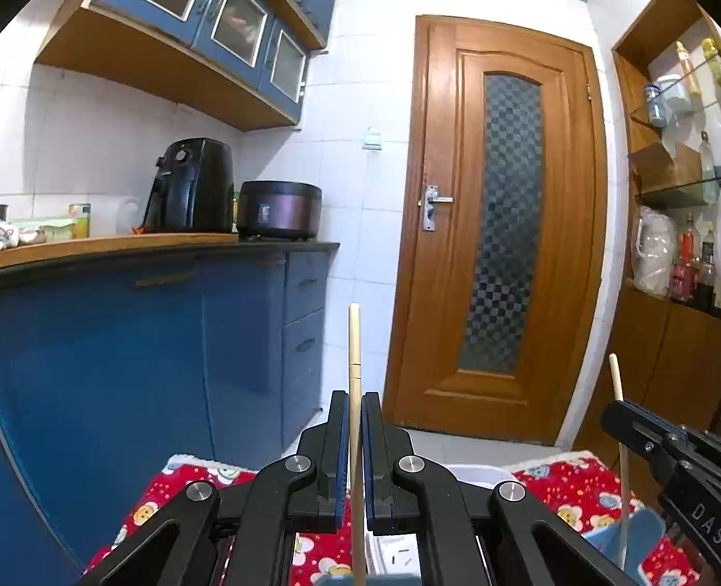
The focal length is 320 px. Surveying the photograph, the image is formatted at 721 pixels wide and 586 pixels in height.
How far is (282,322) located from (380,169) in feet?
2.422

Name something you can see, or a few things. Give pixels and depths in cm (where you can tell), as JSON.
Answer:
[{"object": "blue kitchen counter", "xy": [132, 325], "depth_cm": 42.5}, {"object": "air fryer", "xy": [191, 185], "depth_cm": 73.9}, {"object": "rice cooker", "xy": [279, 209], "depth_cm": 105.6}, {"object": "white container", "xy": [474, 473]}, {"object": "wooden door", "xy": [505, 231], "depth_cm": 117.1}, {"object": "pale wooden chopstick", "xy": [355, 345]}]

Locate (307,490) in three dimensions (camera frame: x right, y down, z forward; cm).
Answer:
(-1.3, 4.9, 6.8)

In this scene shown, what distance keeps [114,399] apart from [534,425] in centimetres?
152.8

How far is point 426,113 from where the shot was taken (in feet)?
3.799

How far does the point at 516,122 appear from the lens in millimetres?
1083

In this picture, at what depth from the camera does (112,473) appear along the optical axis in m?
0.358

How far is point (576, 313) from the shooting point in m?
1.128

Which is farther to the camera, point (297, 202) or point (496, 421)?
point (496, 421)

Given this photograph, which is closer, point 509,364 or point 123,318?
point 123,318

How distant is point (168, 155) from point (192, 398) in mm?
662

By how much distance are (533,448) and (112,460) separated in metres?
1.557

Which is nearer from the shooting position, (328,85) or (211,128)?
(211,128)

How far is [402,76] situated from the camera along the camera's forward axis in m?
1.169

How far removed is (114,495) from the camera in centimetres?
34.9

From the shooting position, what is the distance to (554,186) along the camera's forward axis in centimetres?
108.6

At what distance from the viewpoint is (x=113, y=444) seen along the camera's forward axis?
0.371m

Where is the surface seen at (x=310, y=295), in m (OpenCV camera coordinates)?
(-0.189, 0.009, 1.213)
